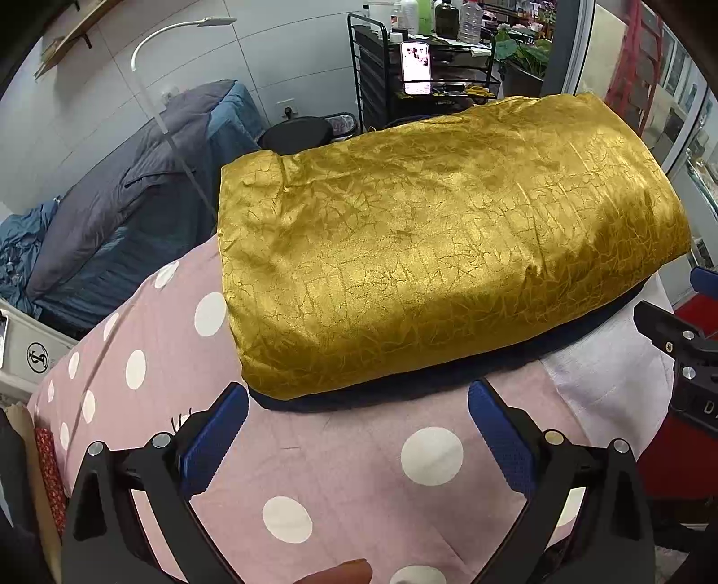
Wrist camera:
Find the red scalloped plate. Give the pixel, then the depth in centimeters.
not in the image
What's the depth to point (440, 153)? [centimeters]
21.9
Locate the lit phone with one point.
(415, 67)
More than 70 centimetres between the camera and the round black stool?
yes
Point to the gold garment, then give the depth in centimeters.
(449, 238), 18.6 centimetres
